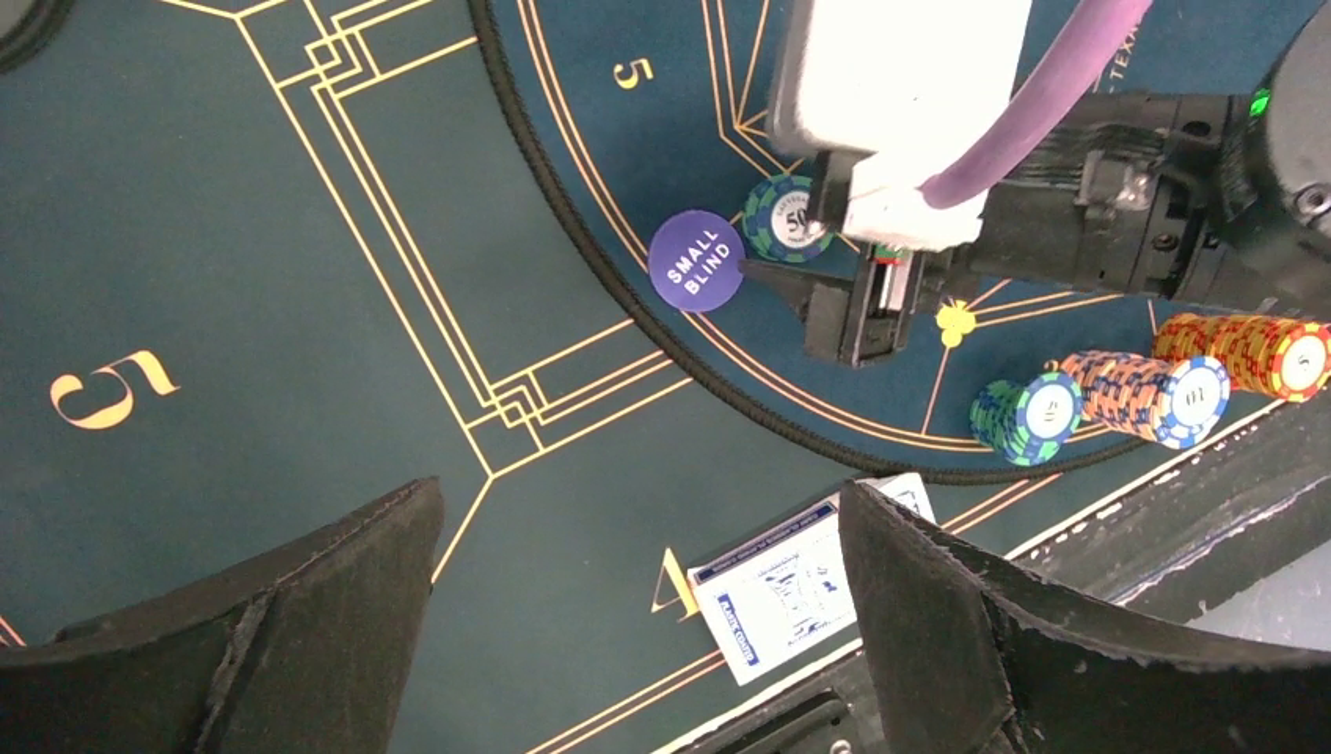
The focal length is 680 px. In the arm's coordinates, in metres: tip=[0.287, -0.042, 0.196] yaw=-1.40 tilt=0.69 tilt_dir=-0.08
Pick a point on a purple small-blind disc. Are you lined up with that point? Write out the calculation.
Purple small-blind disc: at (696, 252)
Going straight down, the gripper lands at: (577, 367)
Error right in the image: about 0.055 m
Error up in the image: about 0.055 m
Image right, in the arm's axes = (cos(yaw), sin(yaw)) = (cos(-1.40), sin(-1.40)) = (0.170, -0.985)
Image up, in the arm's axes = (-sin(yaw), cos(yaw)) = (0.985, 0.170)
Move = error right * image right + error up * image up = 0.055 * (0.170, -0.985) + 0.055 * (0.985, 0.170) = (0.064, -0.045) m
New position = tip + move = (0.287, -0.042) + (0.064, -0.045) = (0.351, -0.087) m
Distance to move = sqrt(0.064^2 + (-0.045)^2) = 0.078 m
Lined up (within 0.02 m)? 0.078 >= 0.02, so no
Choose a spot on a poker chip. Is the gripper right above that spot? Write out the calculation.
Poker chip: at (1024, 415)
Going straight down, the gripper lands at: (577, 367)
Error right in the image: about 0.219 m
Error up in the image: about -0.024 m
Image right, in the arm's axes = (cos(yaw), sin(yaw)) = (cos(-1.40), sin(-1.40)) = (0.170, -0.985)
Image up, in the arm's axes = (-sin(yaw), cos(yaw)) = (0.985, 0.170)
Move = error right * image right + error up * image up = 0.219 * (0.170, -0.985) + (-0.024) * (0.985, 0.170) = (0.014, -0.220) m
New position = tip + move = (0.287, -0.042) + (0.014, -0.220) = (0.301, -0.262) m
Distance to move = sqrt(0.014^2 + (-0.220)^2) = 0.220 m
Lined up (within 0.02 m)? 0.220 >= 0.02, so no
